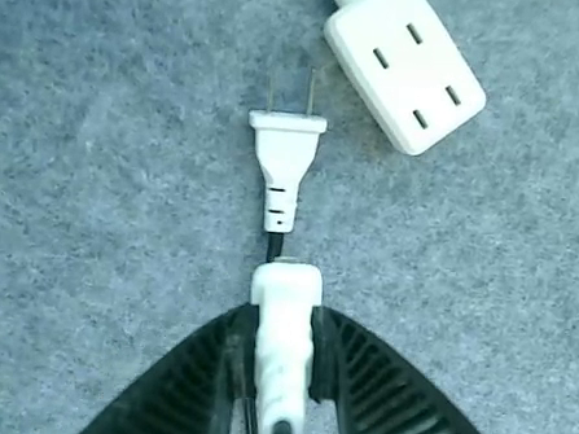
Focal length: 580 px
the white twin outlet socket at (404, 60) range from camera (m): 0.171
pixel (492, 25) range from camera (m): 0.191
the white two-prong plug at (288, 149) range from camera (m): 0.185
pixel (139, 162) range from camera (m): 0.193
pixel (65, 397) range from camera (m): 0.211
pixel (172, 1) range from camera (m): 0.182
